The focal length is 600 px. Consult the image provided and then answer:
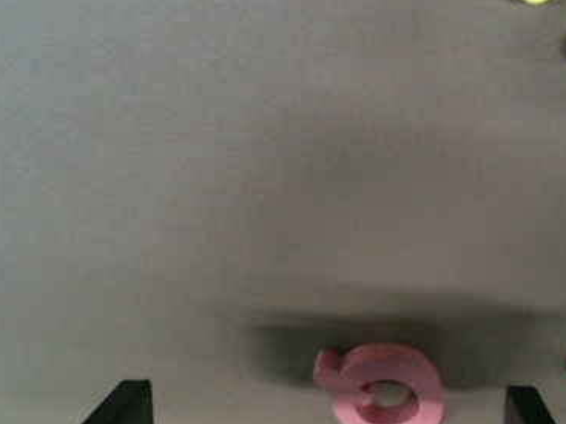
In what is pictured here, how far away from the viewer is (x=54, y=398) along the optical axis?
0.208 m

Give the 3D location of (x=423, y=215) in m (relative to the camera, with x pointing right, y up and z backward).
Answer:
(0.036, -0.001, -0.151)

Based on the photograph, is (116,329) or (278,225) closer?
(278,225)

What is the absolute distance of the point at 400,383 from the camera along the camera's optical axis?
6.91 inches

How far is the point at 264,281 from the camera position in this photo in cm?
17.0

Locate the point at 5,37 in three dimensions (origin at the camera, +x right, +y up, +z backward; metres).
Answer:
(-0.067, 0.043, -0.155)

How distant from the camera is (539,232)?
146 mm

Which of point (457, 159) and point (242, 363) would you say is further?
point (242, 363)

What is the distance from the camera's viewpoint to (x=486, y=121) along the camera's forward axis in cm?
13.7

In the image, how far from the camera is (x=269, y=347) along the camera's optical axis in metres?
0.180

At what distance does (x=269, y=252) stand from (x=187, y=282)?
0.089 ft

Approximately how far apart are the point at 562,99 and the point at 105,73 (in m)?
0.110

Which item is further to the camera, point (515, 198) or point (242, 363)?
point (242, 363)

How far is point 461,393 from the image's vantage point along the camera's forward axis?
17.3 centimetres

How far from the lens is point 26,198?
0.575 feet

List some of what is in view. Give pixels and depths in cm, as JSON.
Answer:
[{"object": "pink letter", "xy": [381, 390], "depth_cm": 17.8}]

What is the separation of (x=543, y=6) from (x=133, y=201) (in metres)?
0.115

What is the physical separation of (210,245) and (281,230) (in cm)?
2.1
